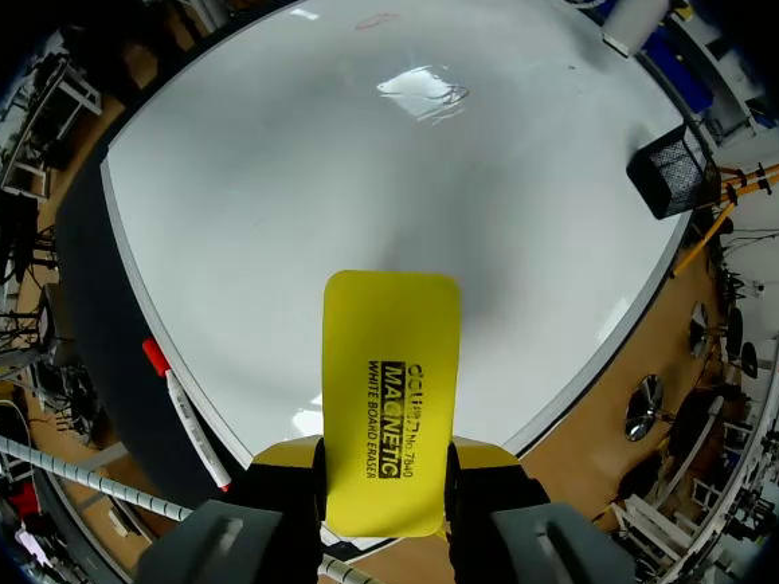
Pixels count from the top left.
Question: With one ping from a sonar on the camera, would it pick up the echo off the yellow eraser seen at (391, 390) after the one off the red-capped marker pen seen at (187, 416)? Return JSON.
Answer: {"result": "no"}

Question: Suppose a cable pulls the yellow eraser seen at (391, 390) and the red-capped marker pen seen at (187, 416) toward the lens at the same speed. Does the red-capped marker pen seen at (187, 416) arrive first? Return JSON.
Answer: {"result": "no"}

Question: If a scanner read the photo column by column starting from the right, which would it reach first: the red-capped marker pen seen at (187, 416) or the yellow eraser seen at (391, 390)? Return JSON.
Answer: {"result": "the yellow eraser"}

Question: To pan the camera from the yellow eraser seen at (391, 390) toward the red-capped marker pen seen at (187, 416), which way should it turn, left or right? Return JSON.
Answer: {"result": "left"}

